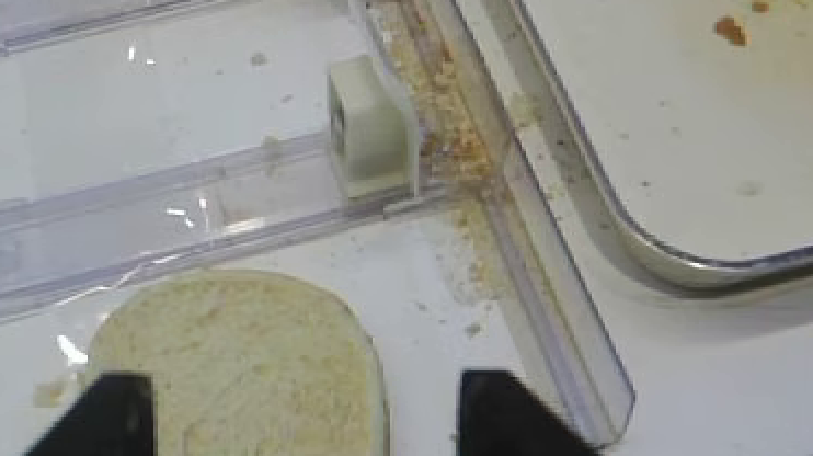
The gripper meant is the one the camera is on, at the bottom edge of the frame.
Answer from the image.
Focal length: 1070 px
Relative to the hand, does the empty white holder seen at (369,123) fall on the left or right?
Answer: Right, I think.
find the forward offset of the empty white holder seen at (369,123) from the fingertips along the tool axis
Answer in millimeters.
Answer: Approx. 181 mm.
